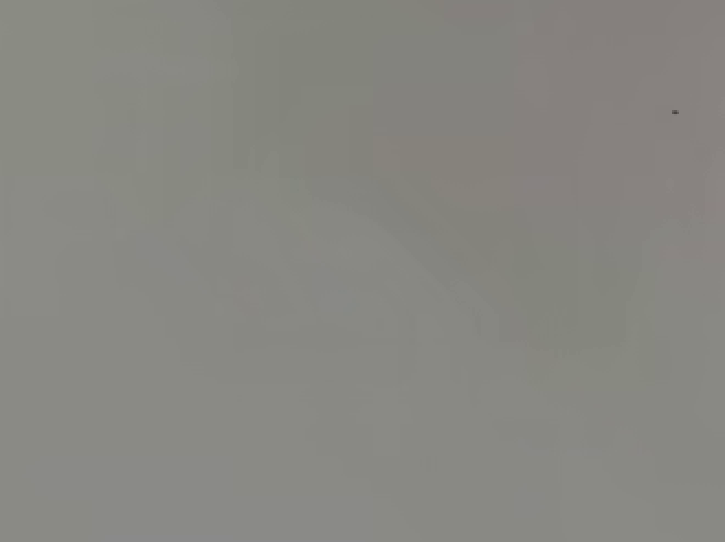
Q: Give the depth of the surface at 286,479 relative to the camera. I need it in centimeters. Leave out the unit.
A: 43.3
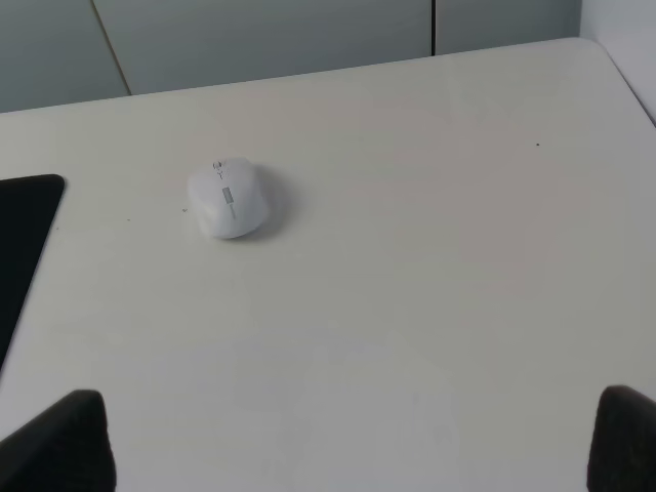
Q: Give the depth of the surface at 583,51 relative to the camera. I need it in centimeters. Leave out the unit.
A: 62.6
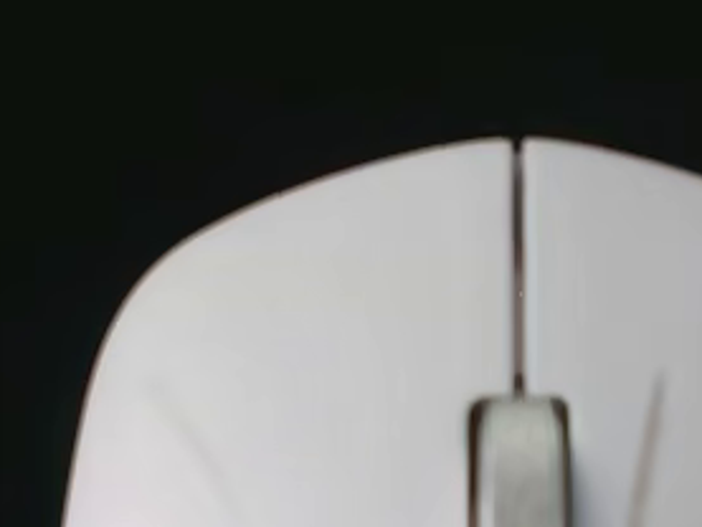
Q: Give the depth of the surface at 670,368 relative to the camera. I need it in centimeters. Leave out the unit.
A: 9.6
